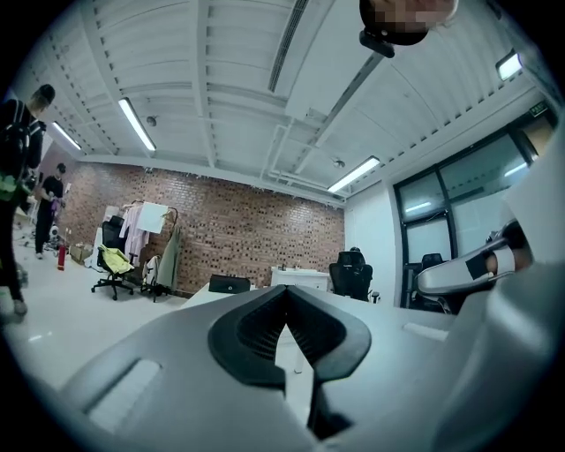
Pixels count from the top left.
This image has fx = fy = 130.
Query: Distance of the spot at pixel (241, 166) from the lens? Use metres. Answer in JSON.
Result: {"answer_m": 2.82}
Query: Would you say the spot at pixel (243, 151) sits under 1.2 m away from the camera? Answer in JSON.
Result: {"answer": false}
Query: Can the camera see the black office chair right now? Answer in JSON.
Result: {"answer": true}
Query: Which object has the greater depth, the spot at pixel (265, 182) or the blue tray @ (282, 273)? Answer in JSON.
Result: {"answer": null}
